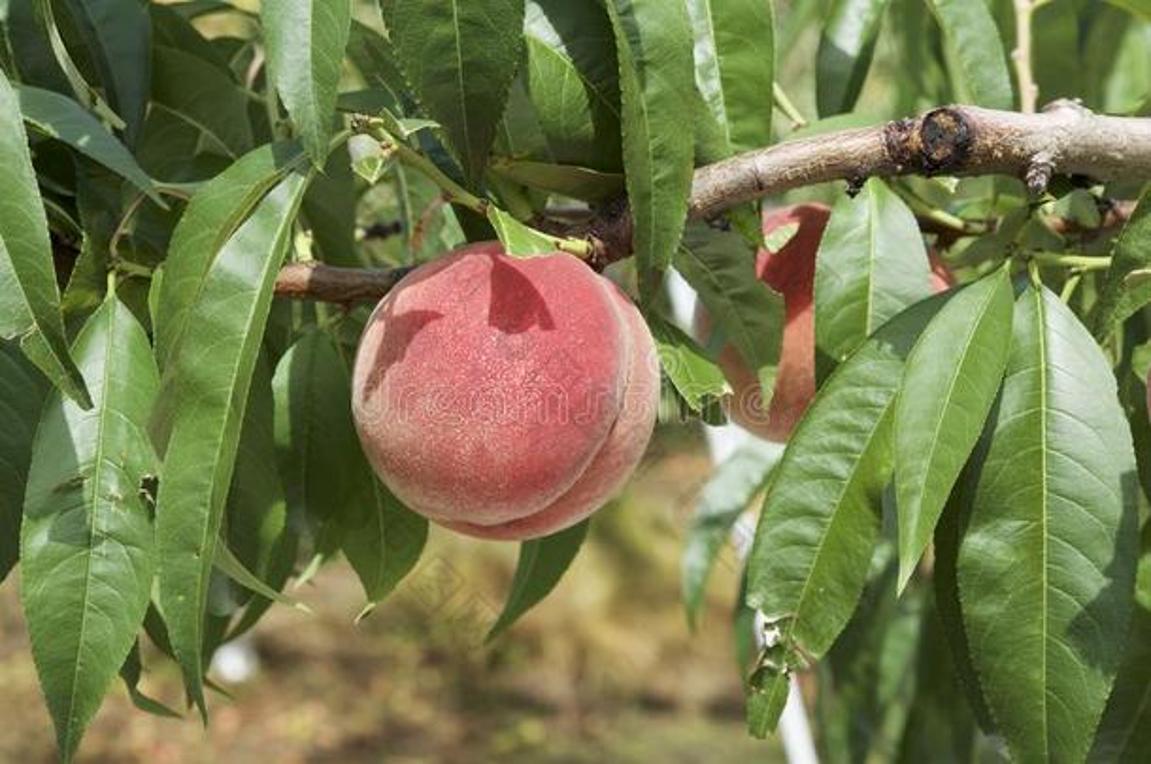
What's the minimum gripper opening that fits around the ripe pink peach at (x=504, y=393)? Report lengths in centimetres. Maybe 7.5 cm.
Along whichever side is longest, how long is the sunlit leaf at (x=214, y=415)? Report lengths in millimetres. I'd guess 128 mm.
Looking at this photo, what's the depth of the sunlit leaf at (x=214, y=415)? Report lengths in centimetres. That's 58.3 cm.
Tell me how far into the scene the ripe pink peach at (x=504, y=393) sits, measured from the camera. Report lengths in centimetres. Close to 62.2 cm.
